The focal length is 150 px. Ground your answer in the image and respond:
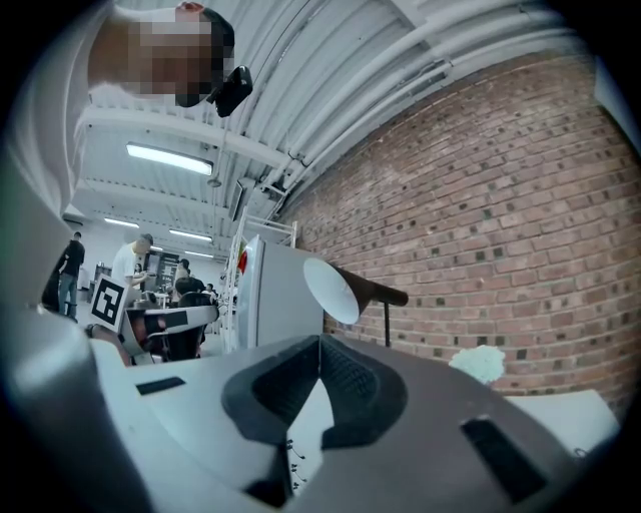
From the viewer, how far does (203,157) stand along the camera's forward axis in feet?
5.06

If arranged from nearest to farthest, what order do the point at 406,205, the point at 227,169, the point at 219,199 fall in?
the point at 406,205
the point at 227,169
the point at 219,199

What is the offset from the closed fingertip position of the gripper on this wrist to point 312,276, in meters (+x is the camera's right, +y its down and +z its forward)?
(-0.013, -0.013, 0.219)

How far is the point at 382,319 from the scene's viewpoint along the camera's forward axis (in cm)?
78.5

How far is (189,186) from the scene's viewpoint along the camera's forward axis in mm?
2048

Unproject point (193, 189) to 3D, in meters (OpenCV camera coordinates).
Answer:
(-2.357, -1.251, 2.141)

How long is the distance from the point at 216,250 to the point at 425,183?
4.44 m

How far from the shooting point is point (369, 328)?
0.84m

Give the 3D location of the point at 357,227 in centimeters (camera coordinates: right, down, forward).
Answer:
(25.2, -21.5, 105.9)

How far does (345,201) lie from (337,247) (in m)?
0.40

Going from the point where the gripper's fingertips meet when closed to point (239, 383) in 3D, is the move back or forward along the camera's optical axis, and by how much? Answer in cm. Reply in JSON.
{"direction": "back", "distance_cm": 5.8}

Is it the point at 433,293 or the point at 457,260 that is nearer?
the point at 457,260

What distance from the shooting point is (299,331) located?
36.96 inches

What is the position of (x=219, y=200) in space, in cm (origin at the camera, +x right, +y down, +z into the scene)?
(-204.3, -114.0, 257.8)

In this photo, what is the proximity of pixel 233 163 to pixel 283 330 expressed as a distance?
7.393 feet

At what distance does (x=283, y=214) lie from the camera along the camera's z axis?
7.712ft

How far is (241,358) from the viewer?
69mm

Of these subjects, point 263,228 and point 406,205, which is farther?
point 263,228

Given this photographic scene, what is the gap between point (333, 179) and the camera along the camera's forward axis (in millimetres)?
1415

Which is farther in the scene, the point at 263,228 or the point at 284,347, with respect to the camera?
the point at 263,228

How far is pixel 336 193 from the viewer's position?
1.33 metres

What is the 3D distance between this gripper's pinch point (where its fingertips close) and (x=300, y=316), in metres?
0.93

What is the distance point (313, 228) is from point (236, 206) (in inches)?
66.79

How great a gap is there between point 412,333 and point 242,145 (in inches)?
88.29

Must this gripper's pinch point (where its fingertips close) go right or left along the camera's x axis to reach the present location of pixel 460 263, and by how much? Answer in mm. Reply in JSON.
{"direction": "right", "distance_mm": 607}

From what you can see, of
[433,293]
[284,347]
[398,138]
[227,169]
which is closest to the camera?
[284,347]

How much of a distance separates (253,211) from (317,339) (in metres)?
2.76
